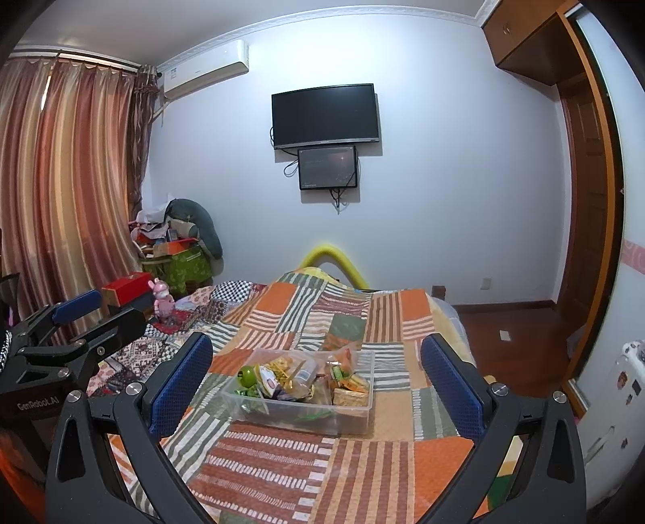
Q: I'd like to know which is nearer the camera: the surface at [207, 186] or the surface at [474, 345].
A: surface at [474, 345]
Q: Tell me the distance from the camera to the surface at [234, 173]. Answer in feet. Just the number.
A: 5.8
Q: i need the depth for the surface at [253, 437]
Answer in feet. Just the number.
A: 1.1
Q: How far into the scene is the surface at [476, 202], counting from the camera (feet)? Just the number.
A: 4.9
Q: At what distance from the camera does the surface at [249, 92] appear (feet)? Just the number.
A: 5.1
Q: dist the surface at [234, 173] to the surface at [249, 92] (feet)? Just the number.
A: 2.2
